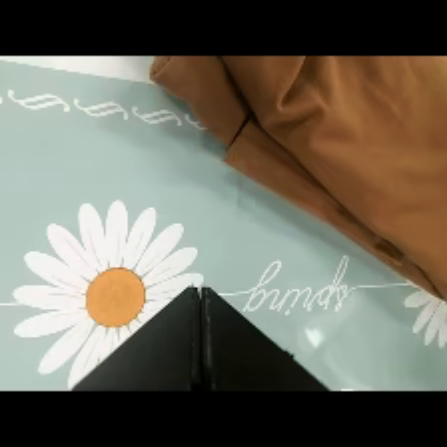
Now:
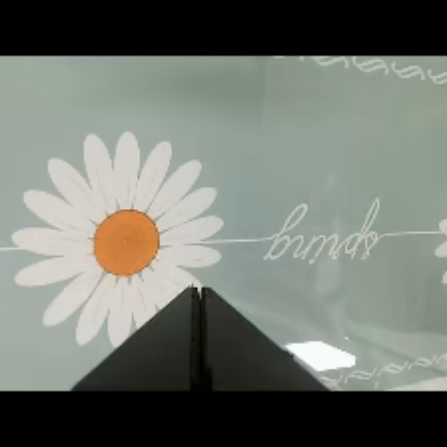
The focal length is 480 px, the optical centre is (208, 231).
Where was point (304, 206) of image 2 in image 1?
[278, 262]
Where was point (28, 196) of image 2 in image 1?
[29, 257]
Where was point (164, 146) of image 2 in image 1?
[150, 211]
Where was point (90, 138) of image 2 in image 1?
[84, 206]
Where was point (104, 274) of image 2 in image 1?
[96, 326]
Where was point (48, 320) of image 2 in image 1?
[44, 368]
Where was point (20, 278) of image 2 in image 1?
[19, 330]
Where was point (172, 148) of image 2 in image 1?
[157, 213]
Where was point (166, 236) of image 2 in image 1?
[151, 291]
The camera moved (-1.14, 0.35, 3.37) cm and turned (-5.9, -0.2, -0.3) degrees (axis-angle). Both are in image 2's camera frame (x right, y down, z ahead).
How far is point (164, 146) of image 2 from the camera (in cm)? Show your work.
In image 1: (150, 211)
Lens distortion: small
Without the rotation = (150, 211) rotated by (5.9, 0.2, 0.3) degrees = (151, 161)
Disparity in y = 161 - 146 = 15 px
Pixels from centre = 161 - 231 = -70 px
Depth = (focal length * move down - pixels from centre * move ahead) / disparity = (480 * 0.35 - (-70) * 3.37) / 15 = (168 - (-235.9)) / 15 = 403.9 / 15 = 26.9 cm
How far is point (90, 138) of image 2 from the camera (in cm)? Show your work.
In image 1: (84, 206)
Lens distortion: small
Without the rotation = (84, 206) rotated by (5.9, 0.2, 0.3) degrees = (85, 155)
Disparity in y = 155 - 138 = 17 px
Pixels from centre = 155 - 231 = -76 px
Depth = (focal length * move down - pixels from centre * move ahead) / disparity = (480 * 0.35 - (-76) * 3.37) / 17 = (168 - (-256.12)) / 17 = 424.12 / 17 = 24.9 cm
